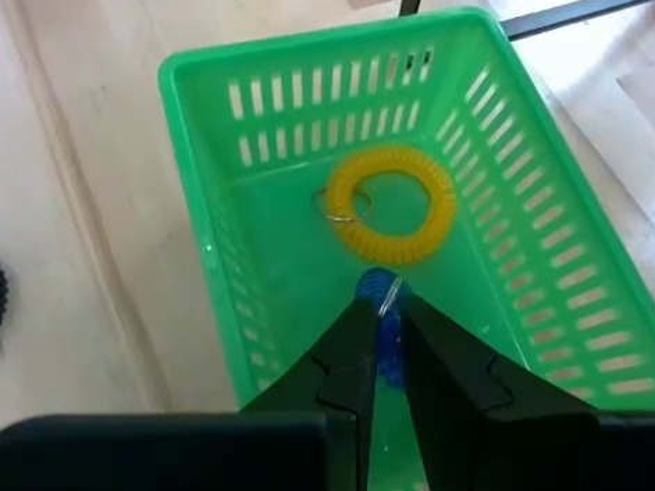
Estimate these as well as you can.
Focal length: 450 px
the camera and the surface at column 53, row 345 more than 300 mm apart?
no

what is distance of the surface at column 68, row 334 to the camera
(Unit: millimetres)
The surface at column 68, row 334 sits about 161 mm away.

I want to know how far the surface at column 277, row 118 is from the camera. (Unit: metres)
Maybe 0.165 m.

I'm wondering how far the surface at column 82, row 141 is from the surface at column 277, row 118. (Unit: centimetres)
Estimated: 8.4 cm.

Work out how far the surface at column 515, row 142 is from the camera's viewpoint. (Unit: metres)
0.151 m from the camera.

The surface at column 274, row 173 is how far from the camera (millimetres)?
It's roughly 186 mm from the lens.

